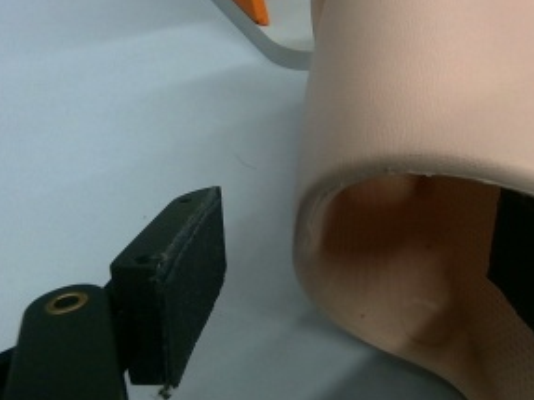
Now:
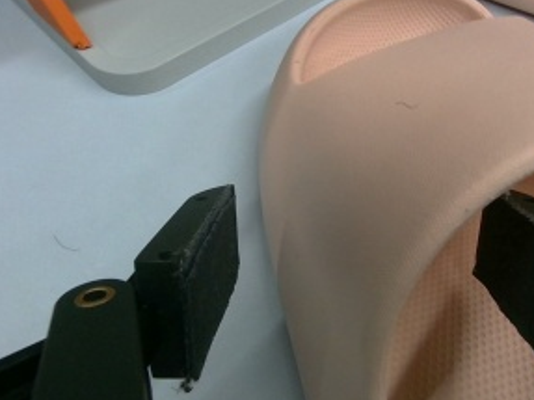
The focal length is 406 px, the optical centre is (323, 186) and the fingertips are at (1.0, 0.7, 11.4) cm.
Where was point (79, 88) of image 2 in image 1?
[247, 54]
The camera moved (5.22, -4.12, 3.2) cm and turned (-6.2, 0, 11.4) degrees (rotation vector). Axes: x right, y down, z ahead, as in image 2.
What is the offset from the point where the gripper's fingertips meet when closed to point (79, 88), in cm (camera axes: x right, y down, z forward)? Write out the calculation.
Same point in image 1: (247, 54)
Lens distortion: small
Without the rotation = (247, 54) rotated by (6.2, 0, -11.4) degrees = (214, 22)
Parallax in x = 214 − 79 = 135 px
Pixels from centre = 214 − 323 = -109 px
Depth = (focal length × move right − pixels from centre × move ahead) / parallax = (406 × 5.22 − (-109) × 3.2) / 135 = (2119.32 − (-348.8)) / 135 = 2468.12 / 135 = 18.3 cm
Right of the camera ≈ -11.2 cm
Down from the camera ≈ -4.5 cm
Offset = (right, down, depth) − fingertips = (-11.2, -4.5, 18.3) − (1.0, 0.7, 11.4) = (-12.2, -5.2, 6.9) cm
Between the fingers? no
